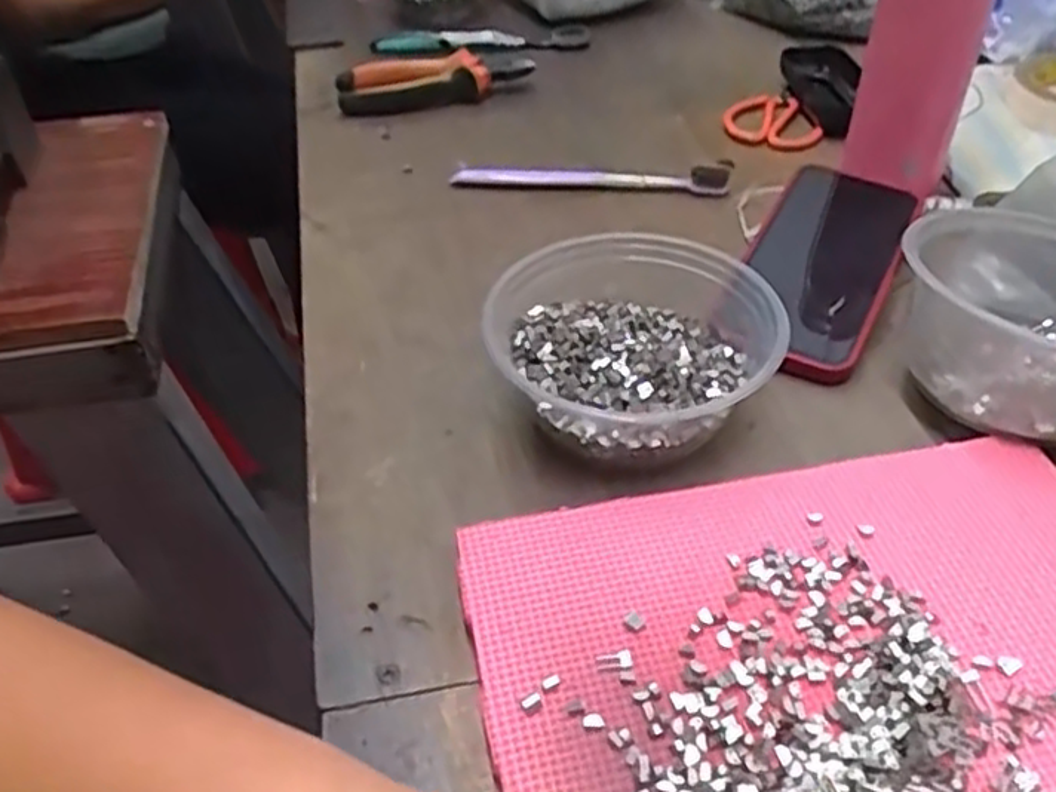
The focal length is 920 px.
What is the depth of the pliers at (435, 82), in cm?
74.8
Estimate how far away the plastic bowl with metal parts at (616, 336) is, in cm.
45.3
